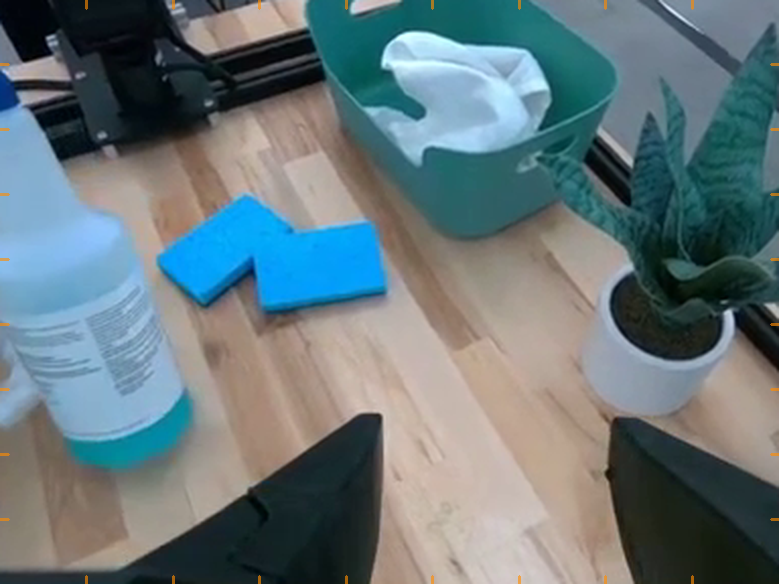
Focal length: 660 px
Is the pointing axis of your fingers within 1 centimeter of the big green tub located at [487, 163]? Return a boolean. False
